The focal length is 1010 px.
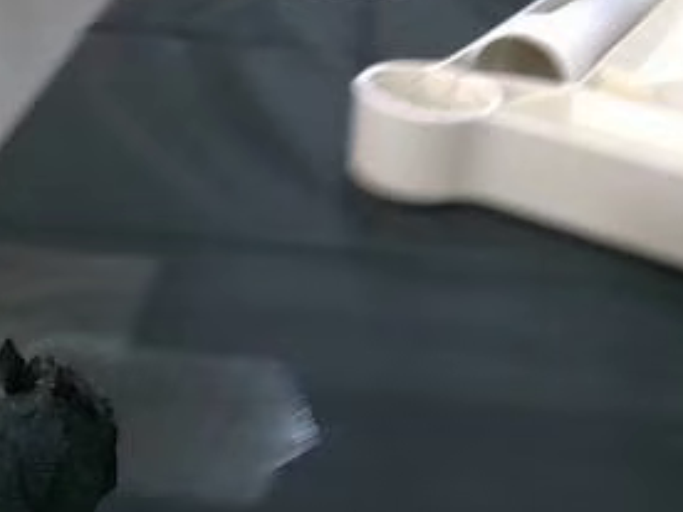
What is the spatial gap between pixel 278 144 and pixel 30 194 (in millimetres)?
102

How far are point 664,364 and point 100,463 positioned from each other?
23.3 cm

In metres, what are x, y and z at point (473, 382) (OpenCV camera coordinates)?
(0.038, 0.036, 0.281)

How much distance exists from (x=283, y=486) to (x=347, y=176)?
0.561 ft

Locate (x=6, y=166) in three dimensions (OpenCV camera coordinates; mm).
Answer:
(-120, -32, 365)

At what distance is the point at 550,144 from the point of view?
1.228ft

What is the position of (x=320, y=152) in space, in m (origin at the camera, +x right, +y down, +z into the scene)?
(-0.008, -0.041, 0.402)

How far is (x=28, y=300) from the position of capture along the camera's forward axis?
0.959 ft

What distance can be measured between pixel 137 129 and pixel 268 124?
53 mm

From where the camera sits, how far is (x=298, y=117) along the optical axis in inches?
16.86

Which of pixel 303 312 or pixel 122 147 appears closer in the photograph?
pixel 303 312

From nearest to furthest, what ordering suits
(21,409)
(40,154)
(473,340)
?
1. (21,409)
2. (473,340)
3. (40,154)

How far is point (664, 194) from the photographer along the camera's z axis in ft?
1.168

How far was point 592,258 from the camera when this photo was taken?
1.156 feet

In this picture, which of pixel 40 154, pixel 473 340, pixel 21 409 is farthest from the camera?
pixel 40 154

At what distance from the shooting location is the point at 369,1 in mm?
587

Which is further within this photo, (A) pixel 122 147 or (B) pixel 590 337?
(A) pixel 122 147

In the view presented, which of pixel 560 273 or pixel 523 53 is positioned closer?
pixel 560 273

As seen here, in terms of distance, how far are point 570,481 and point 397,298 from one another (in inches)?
3.52

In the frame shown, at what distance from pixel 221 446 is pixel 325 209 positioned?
133 millimetres

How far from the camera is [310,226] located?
0.350m

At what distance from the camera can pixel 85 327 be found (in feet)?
0.933

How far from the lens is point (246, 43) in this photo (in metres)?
0.500
